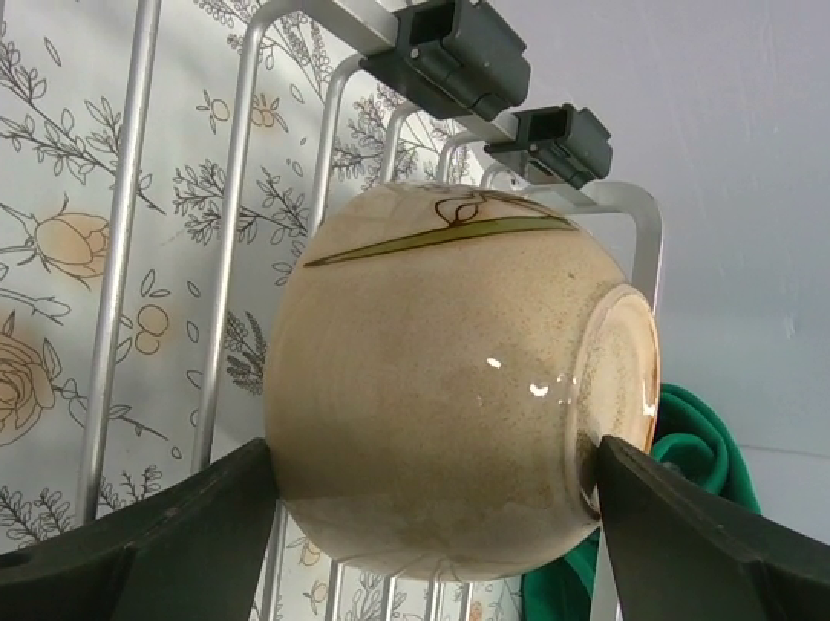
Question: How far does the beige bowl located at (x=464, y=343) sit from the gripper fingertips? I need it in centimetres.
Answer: 4.2 centimetres.

